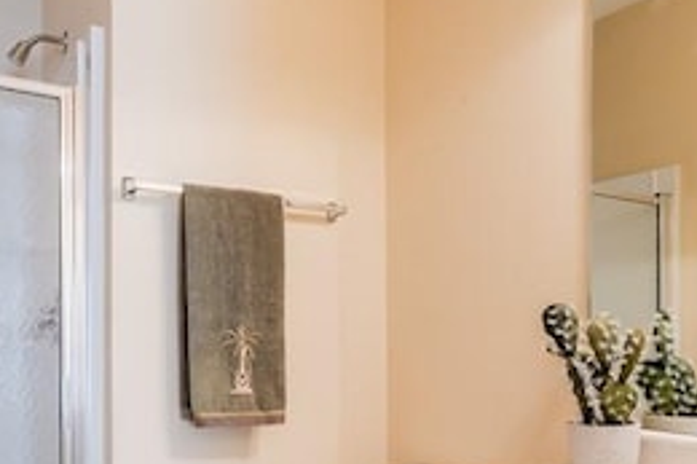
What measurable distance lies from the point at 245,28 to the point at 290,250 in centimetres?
61

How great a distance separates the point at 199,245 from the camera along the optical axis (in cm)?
179

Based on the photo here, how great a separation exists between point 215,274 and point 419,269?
0.62 metres

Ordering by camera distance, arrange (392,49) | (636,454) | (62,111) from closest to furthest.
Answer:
(636,454), (62,111), (392,49)

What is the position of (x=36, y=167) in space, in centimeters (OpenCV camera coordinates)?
(-80, -15, 187)

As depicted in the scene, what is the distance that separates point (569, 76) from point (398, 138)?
2.09 feet

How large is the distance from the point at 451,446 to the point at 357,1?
1.38 meters

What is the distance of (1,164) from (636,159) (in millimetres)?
1520

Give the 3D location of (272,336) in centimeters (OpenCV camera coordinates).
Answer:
(-20, 29, 184)

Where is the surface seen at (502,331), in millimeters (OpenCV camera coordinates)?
(401, 266, 1784)

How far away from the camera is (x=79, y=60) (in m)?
1.93

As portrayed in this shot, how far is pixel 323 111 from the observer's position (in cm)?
216

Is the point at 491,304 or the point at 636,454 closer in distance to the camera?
the point at 636,454

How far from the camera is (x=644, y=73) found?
156cm

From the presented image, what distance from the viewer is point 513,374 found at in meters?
1.73

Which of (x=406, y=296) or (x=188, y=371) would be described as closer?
(x=188, y=371)

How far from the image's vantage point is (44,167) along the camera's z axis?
6.14ft

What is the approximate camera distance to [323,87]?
2177mm

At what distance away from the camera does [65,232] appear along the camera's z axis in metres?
1.85

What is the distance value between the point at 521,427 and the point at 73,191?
1.31 meters

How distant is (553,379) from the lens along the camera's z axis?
1.63 meters

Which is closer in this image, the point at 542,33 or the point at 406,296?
the point at 542,33

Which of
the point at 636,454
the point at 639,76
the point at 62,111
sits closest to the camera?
the point at 636,454
